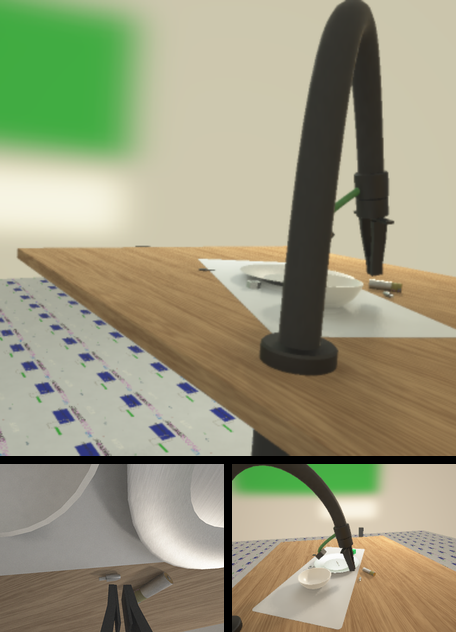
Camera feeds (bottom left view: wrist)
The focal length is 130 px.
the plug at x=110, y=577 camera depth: 7 in
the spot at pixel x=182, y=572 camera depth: 9 in
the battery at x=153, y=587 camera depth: 8 in
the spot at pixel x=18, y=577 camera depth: 7 in
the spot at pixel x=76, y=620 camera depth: 12 in
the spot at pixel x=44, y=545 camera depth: 6 in
